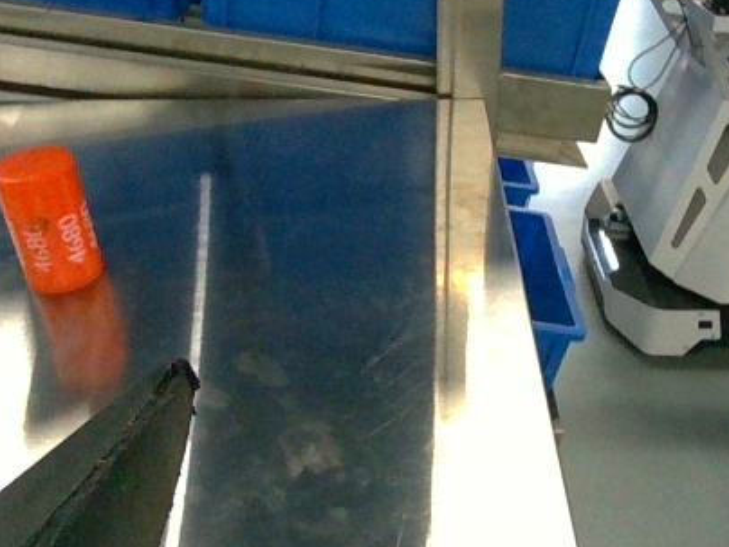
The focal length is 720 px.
The distance from the gripper fingertips to the capacitor is what? Use inches. Reply in plain English. 15.9in from the fingertips.
